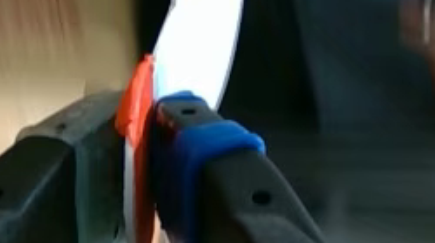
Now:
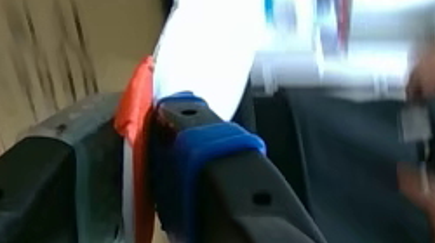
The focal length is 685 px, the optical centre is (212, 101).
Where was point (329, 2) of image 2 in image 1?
out of view
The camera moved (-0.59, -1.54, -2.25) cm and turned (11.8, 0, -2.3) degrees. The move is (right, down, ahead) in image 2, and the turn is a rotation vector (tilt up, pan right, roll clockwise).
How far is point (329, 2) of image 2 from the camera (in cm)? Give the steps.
Same point in image 1: out of view, so can't triangulate
Estimated depth ~ 261.1 cm
